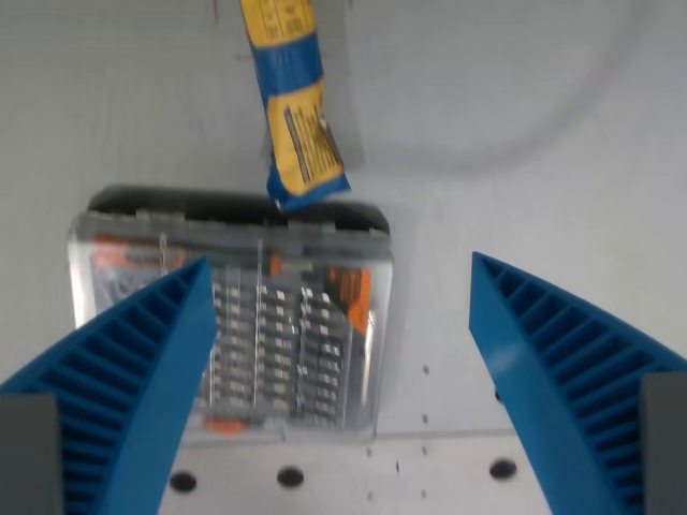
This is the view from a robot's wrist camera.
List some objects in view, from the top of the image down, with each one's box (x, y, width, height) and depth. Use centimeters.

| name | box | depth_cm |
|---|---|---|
| blue and yellow packet | [242, 0, 108, 210] | 31.7 |
| clear plastic toolbox | [69, 188, 324, 251] | 35.6 |

